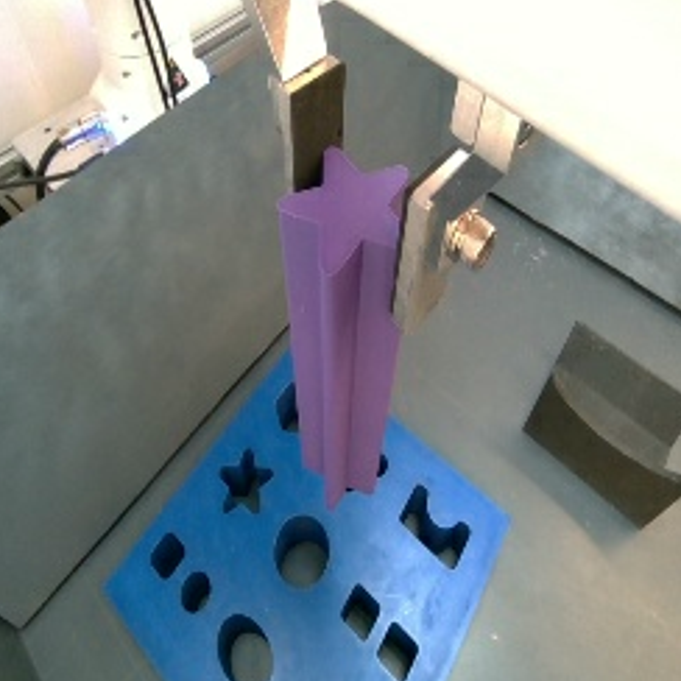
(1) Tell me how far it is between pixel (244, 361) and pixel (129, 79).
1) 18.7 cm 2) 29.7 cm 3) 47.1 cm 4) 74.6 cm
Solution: 2
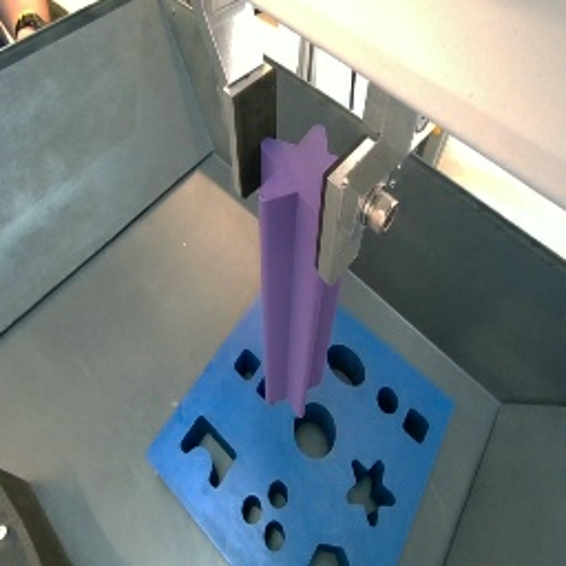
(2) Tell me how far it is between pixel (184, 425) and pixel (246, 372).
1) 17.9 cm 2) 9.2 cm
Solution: 2
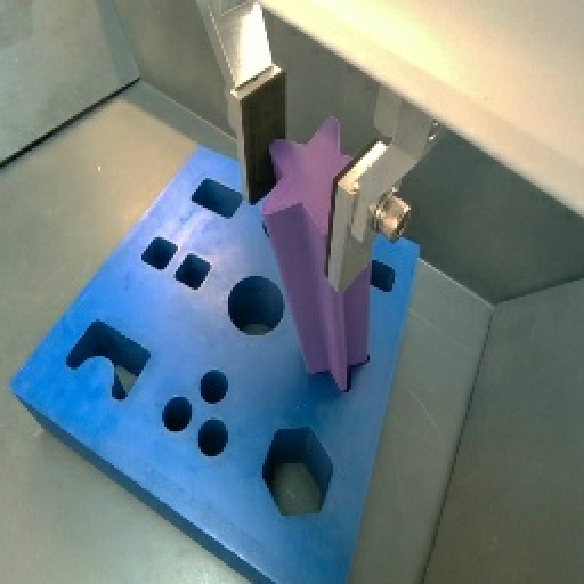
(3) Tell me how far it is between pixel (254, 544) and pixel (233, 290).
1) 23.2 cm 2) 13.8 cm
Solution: 2
